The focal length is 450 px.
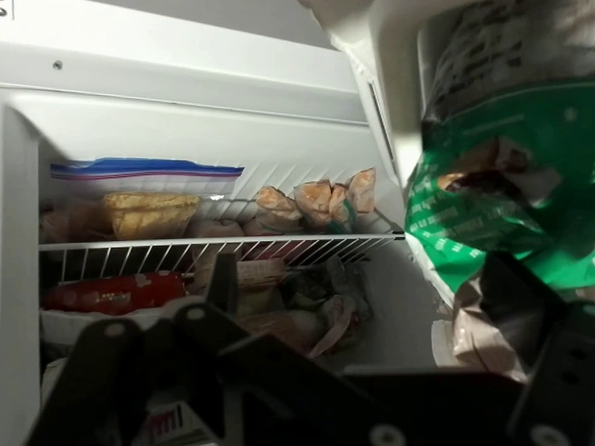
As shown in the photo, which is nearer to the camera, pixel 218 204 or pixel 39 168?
pixel 39 168

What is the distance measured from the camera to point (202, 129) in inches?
23.04

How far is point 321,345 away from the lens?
0.828 metres

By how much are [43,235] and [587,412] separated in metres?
0.685

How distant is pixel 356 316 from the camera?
892 millimetres

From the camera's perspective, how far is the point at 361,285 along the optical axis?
3.066ft

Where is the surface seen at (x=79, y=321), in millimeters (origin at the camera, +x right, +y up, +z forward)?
(-308, -139, 629)

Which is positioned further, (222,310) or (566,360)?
(222,310)

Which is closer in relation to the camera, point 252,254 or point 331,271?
point 252,254

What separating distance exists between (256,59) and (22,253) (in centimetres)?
35.5

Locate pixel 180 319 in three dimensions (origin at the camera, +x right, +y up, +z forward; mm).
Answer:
(-29, -24, 111)

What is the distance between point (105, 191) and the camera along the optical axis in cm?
63.7

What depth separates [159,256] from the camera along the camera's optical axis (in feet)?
2.228

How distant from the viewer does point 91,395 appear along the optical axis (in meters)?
0.085

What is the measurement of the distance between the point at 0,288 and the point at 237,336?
1.200ft

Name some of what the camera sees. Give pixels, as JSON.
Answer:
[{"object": "green bag", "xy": [547, 148]}]

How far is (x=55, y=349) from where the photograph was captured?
63.5 centimetres

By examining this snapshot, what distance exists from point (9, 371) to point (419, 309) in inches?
25.63
